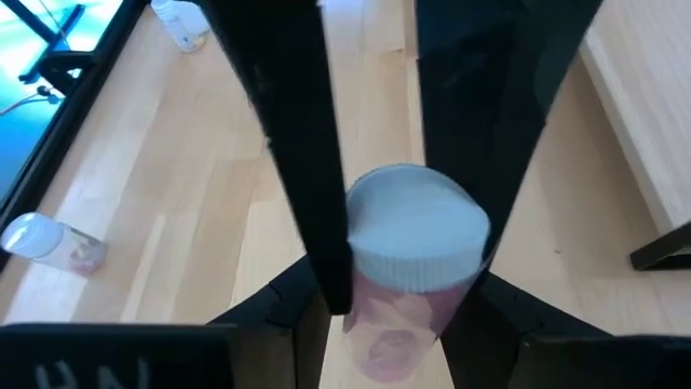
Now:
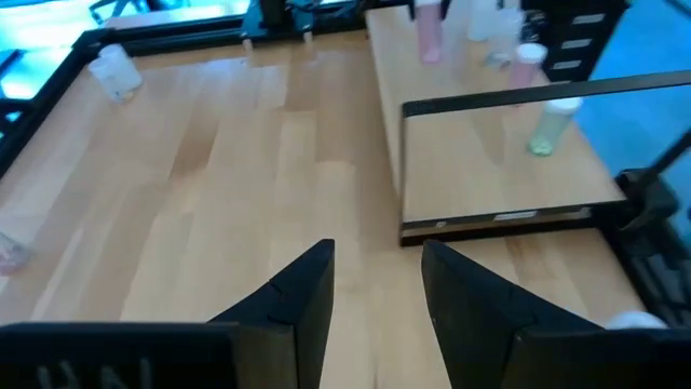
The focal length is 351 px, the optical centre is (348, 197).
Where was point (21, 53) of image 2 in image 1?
[82, 8]
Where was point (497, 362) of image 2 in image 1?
on the gripper
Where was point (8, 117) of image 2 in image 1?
[69, 73]
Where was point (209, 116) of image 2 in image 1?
hidden
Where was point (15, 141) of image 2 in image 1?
[79, 103]
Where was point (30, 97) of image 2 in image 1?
[92, 48]
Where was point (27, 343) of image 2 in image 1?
on the gripper
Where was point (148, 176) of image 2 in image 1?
[235, 147]
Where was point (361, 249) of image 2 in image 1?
[566, 268]
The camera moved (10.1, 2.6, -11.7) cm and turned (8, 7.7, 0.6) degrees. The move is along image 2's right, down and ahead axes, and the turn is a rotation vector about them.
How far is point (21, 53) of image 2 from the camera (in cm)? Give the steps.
Same point in image 1: (82, 8)
Lens distortion: small
Corrected for the turn = (82, 8) rotated by (-8, -7.7, -0.6) degrees = (19, 52)
Shift in x = 19 - 21 = -2 px, too small to triangulate
Estimated depth ≈ 275.9 cm
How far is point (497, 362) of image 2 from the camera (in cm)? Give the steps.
Same point in image 1: it moves with the camera, so can't triangulate
Estimated depth ≈ 6.3 cm
